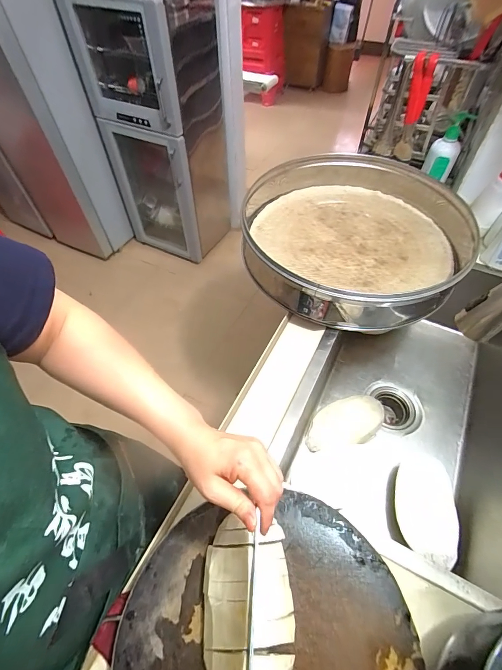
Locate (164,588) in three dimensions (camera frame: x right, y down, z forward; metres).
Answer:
(-0.105, 0.310, 0.399)

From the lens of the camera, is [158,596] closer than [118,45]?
Yes

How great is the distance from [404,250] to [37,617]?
2.828ft

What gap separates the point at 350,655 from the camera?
0.361 meters

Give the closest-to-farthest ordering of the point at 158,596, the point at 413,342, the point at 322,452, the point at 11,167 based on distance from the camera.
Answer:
the point at 158,596
the point at 322,452
the point at 413,342
the point at 11,167

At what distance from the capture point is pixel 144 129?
1385 millimetres

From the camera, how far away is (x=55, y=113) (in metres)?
1.481

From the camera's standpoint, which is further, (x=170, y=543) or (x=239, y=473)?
(x=170, y=543)

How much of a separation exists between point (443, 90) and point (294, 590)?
101.1cm

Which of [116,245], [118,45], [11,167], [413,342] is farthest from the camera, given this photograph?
[116,245]

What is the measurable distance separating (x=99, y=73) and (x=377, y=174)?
1.350 metres

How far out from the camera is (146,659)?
0.362 metres

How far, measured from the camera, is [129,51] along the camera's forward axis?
1310mm

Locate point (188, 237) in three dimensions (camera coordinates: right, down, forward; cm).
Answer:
(-34.2, -53.3, 178.3)

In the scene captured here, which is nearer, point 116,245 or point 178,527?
point 178,527

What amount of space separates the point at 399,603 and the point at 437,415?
487mm

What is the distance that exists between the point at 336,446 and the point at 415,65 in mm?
834

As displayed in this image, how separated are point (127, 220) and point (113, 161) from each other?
32.4 centimetres

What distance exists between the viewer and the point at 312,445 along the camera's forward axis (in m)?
0.713

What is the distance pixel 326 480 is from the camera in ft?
2.241

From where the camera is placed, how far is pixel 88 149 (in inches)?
63.00

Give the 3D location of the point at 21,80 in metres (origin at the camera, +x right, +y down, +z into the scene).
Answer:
(-0.855, -0.945, 1.212)

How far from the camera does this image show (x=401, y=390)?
0.797 m
